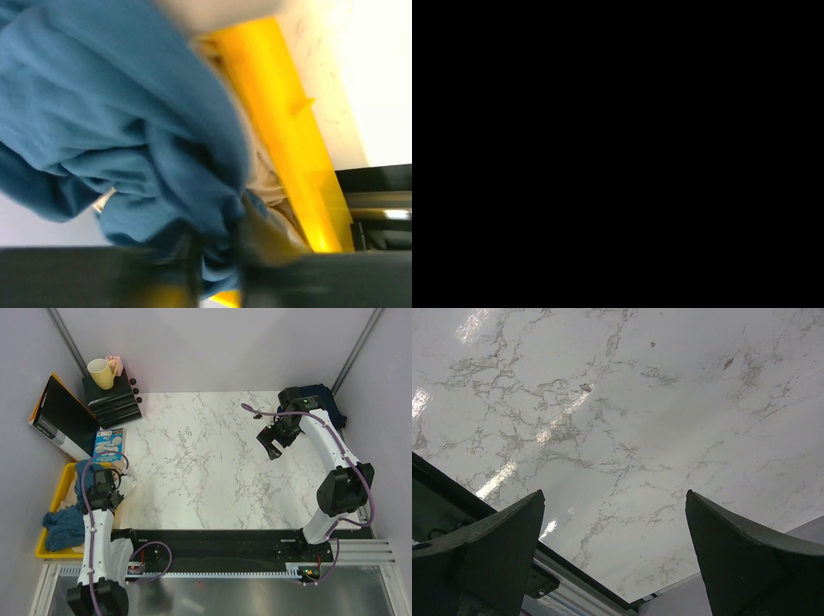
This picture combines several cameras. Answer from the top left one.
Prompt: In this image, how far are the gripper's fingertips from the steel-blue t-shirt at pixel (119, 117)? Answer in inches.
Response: 2.7 in

